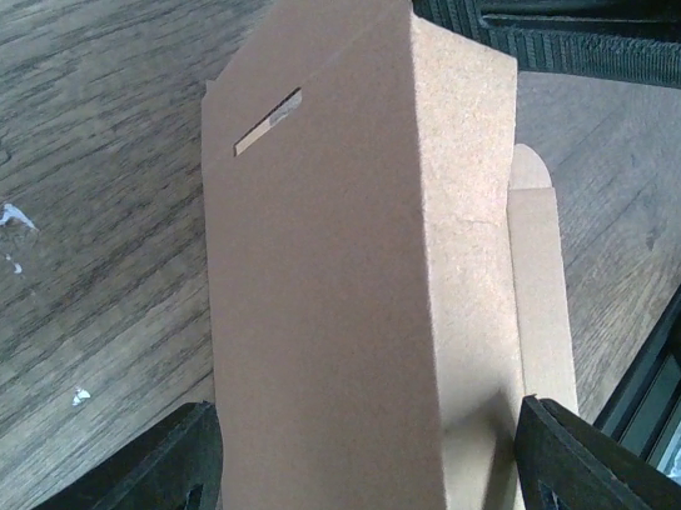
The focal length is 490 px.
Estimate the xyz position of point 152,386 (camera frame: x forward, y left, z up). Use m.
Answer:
(0.181, 0.068, -0.048)

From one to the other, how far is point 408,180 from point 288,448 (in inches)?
3.35

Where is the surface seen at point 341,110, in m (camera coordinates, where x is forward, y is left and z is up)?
(0.104, 0.000, 0.031)

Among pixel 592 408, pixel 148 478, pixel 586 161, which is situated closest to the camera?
pixel 148 478

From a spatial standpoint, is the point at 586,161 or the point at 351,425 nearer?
the point at 351,425

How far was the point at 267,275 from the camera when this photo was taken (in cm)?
14.2

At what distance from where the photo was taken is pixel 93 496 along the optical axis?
6.2 cm

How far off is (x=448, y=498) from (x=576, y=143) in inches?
11.11

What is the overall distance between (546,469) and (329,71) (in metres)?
0.090

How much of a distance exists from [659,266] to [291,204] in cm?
31.8

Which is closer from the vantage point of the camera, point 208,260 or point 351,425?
point 351,425

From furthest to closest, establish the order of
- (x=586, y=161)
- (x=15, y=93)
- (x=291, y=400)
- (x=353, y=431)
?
(x=586, y=161)
(x=15, y=93)
(x=291, y=400)
(x=353, y=431)

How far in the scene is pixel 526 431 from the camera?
0.089 m

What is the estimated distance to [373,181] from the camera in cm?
9.5

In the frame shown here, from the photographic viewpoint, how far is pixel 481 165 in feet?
0.301

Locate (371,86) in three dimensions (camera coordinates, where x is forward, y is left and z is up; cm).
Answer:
(9.5, -0.6, 3.3)

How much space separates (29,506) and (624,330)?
32.2 cm

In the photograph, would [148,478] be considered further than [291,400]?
No

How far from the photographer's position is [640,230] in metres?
0.328

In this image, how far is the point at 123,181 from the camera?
7.20 inches

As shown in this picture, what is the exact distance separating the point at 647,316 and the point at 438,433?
308 mm

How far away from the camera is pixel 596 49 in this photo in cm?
10.0

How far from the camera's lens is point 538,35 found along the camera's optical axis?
0.332 feet
